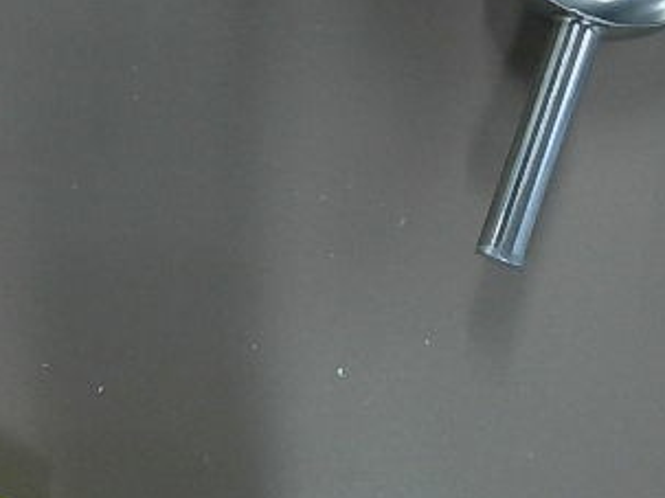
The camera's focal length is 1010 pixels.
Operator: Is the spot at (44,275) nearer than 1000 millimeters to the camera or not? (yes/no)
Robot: Yes
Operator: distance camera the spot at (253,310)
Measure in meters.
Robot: 0.421 meters
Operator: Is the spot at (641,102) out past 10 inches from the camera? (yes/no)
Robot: Yes
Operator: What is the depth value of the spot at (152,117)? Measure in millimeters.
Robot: 419 millimeters
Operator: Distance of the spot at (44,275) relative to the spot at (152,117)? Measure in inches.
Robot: 3.1 inches
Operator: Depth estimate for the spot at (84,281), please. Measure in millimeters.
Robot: 423 millimeters
